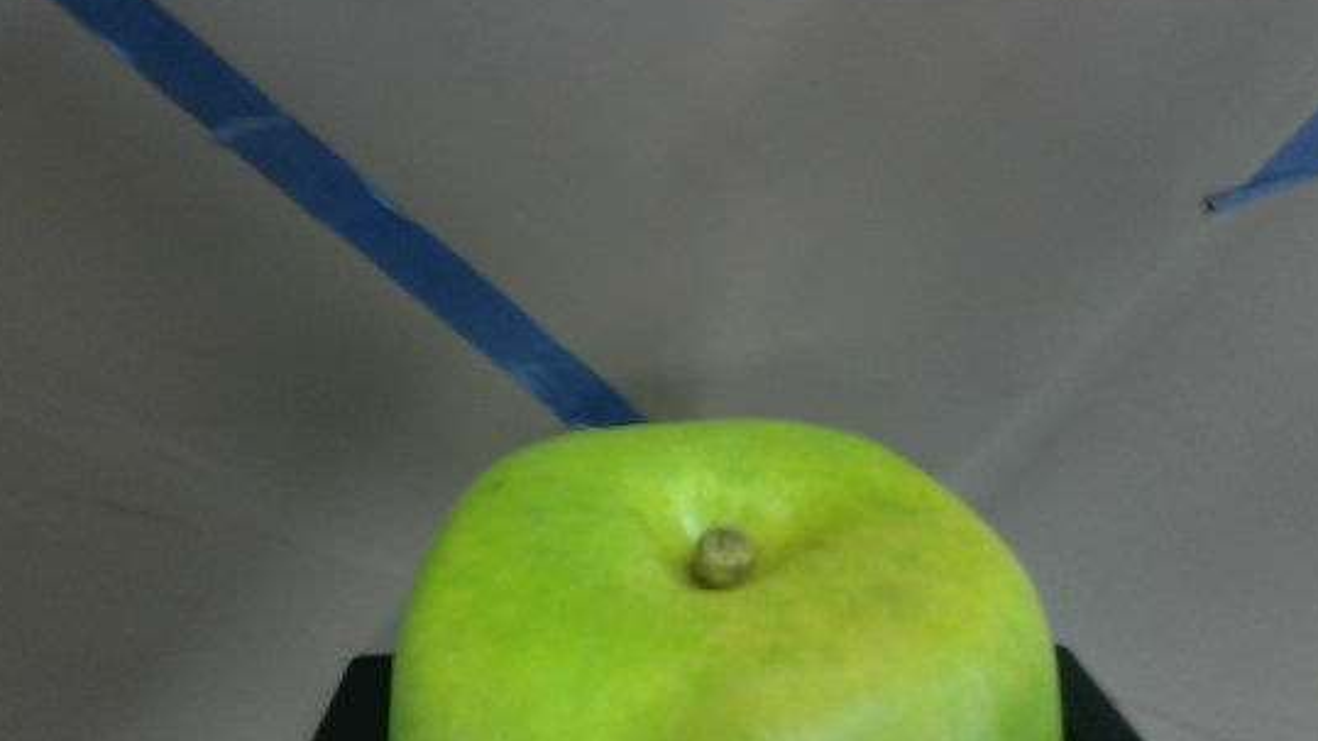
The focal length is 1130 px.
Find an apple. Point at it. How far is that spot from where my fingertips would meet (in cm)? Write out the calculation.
Where the fingertips would meet: pixel (703, 687), depth ≈ 16.0 cm
Apple: pixel (715, 641), depth ≈ 12.1 cm
Ahead = object depth - fingertip depth = 12.1 - 16.0 = -3.9 cm
Right of the fingertips ≈ -0.2 cm
Down from the fingertips ≈ -1.9 cm
Straight-line distance = sqrt(ahead^2 + right^2 + down^2) = sqrt((-3.9)^2 + (-0.2)^2 + (-1.9)^2) = 4.3 cm
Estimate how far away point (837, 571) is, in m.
0.129
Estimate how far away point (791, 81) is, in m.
0.186
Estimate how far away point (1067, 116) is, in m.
0.194
